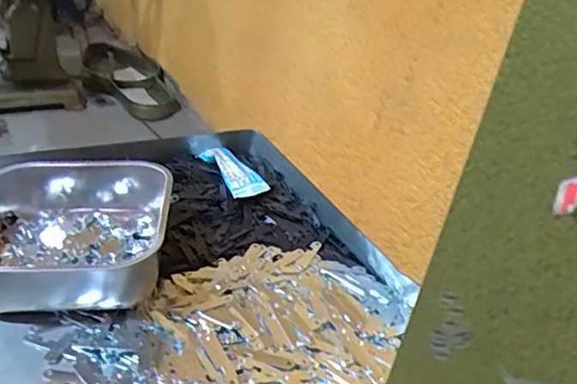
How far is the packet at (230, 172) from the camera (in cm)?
69.9
